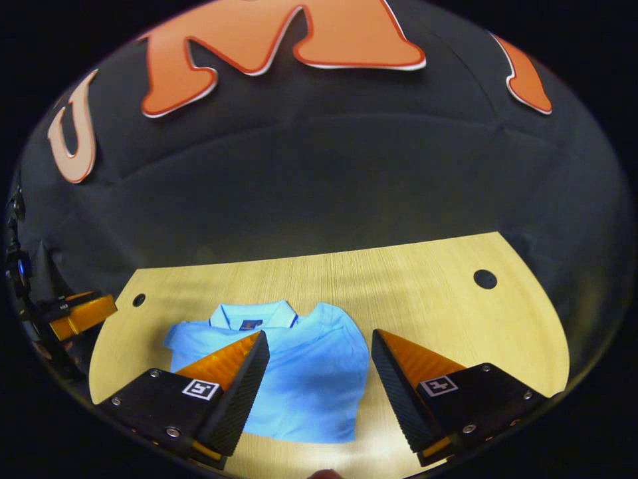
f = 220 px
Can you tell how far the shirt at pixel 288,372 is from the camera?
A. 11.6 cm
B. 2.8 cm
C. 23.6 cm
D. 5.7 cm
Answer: C
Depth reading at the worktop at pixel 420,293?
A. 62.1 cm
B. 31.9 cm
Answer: B
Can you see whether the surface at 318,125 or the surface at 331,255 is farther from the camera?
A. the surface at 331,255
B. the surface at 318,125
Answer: A
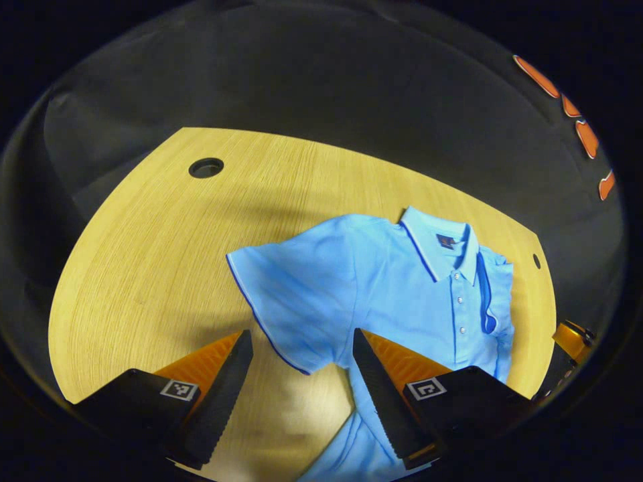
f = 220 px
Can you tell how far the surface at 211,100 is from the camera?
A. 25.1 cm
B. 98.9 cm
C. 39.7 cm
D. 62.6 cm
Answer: A
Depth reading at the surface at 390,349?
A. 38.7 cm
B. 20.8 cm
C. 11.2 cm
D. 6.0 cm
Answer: C
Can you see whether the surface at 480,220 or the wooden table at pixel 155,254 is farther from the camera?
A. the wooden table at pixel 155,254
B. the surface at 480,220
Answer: B
